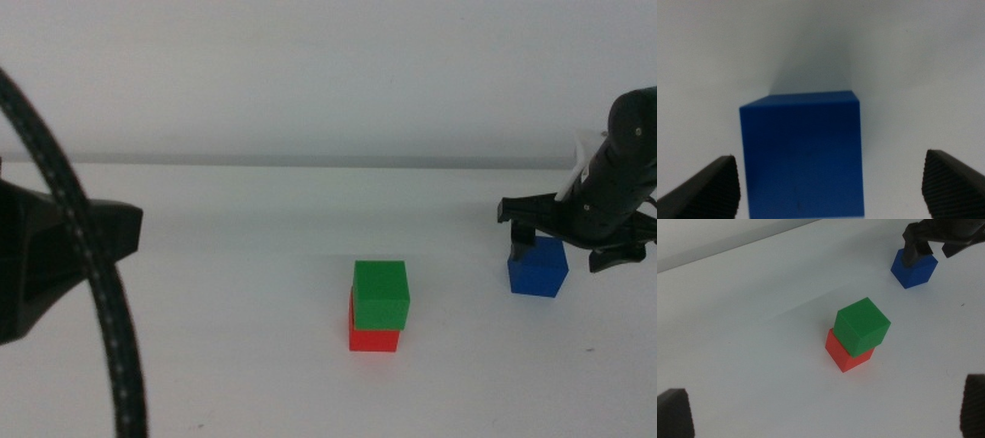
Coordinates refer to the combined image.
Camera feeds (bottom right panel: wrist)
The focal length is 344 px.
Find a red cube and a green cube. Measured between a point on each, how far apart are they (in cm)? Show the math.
Red cube: at (845, 351), depth ≈ 46.5 cm
Green cube: at (863, 324), depth ≈ 43.0 cm
Gap in the image plane ≈ 4.1 cm
Depth gap = 46.5 − 43.0 = 3.5 cm
Total distance = √(gap in the image plane² + depth gap²) = √(4.1² + 3.5²) = 5.4 cm
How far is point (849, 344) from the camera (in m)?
0.448
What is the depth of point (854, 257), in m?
0.644
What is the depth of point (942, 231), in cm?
50.7
